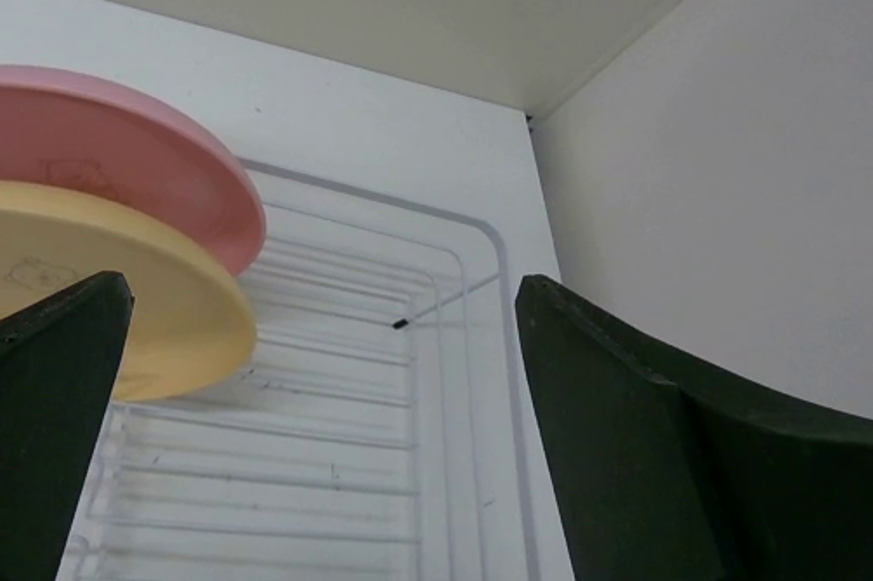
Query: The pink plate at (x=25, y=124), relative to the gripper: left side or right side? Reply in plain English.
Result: Relative to the gripper, the pink plate at (x=25, y=124) is on the left.
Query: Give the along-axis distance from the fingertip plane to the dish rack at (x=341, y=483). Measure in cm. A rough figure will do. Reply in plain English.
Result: Moving straight along its axis, the tool tip reaches the level of the dish rack at (x=341, y=483) after 6 cm.
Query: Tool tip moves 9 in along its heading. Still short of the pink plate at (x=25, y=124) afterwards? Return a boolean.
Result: false
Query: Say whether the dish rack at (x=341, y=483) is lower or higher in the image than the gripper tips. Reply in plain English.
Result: In the image, the dish rack at (x=341, y=483) appears lower than the gripper tips.
